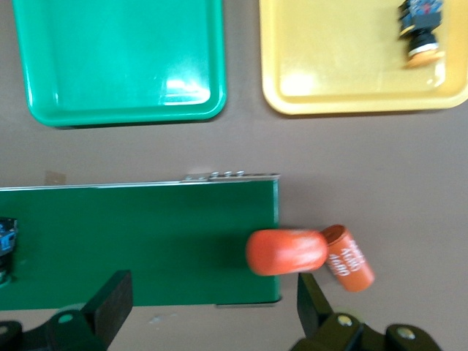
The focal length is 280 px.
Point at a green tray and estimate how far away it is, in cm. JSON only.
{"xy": [104, 61], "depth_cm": 37.2}
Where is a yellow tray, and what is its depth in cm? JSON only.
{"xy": [333, 54], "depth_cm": 36.6}
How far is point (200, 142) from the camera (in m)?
0.386
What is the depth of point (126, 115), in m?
0.361
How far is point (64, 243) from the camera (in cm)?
33.3
